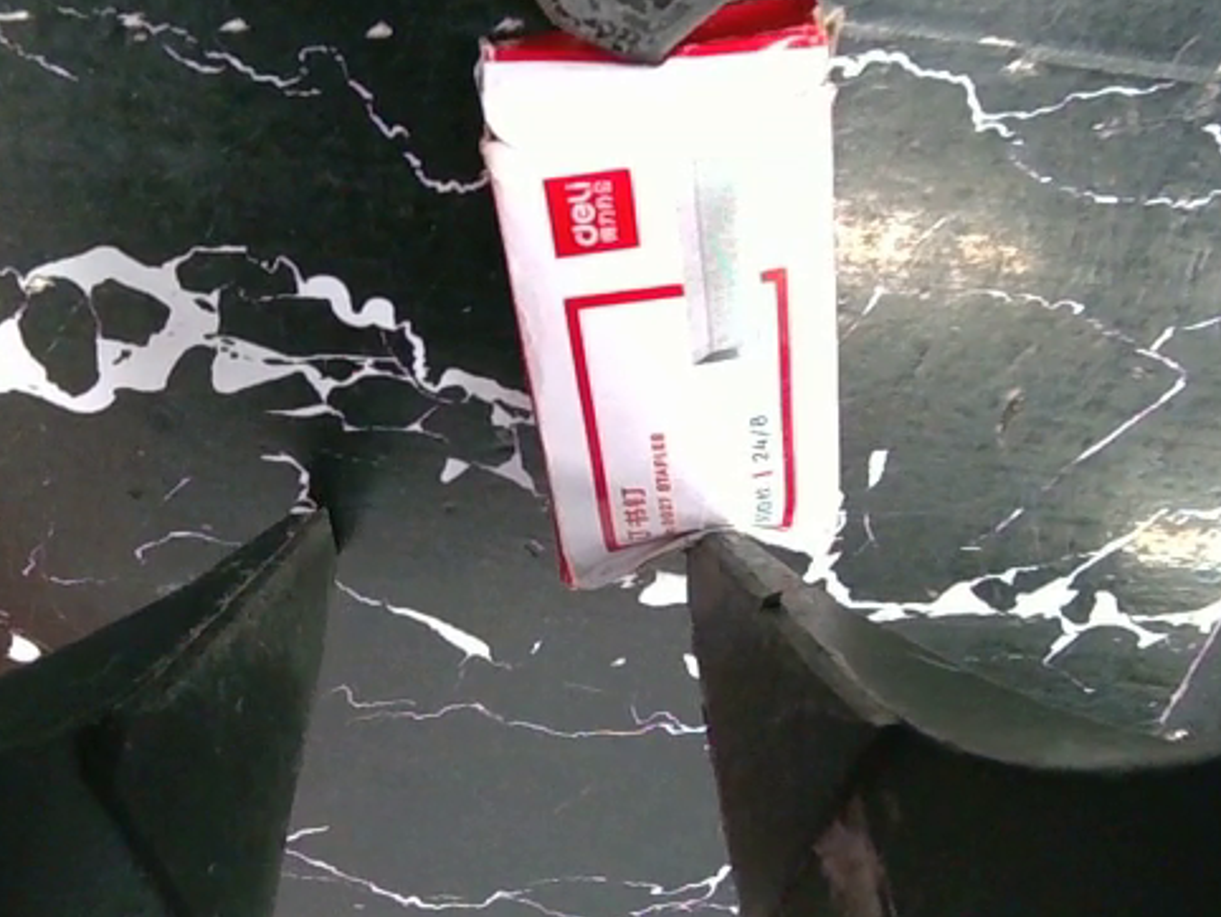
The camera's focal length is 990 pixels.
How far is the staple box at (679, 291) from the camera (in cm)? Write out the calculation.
True size: about 3.8 cm
Endpoints: (518, 317), (834, 267)
Size in the image = sqrt((834 - 518)^2 + (317 - 267)^2) = 320 px
Distance from the camera = focal length * true size / size in the image = 990 * 3.8 / 320 = 11.8 cm
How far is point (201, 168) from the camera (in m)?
0.125
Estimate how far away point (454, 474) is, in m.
0.147
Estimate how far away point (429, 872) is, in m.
0.194
